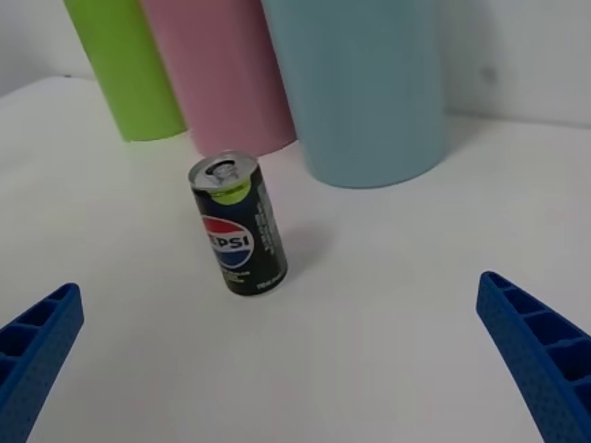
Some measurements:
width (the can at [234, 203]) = 0.050 m
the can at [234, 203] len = 0.109 m
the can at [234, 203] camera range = 0.372 m
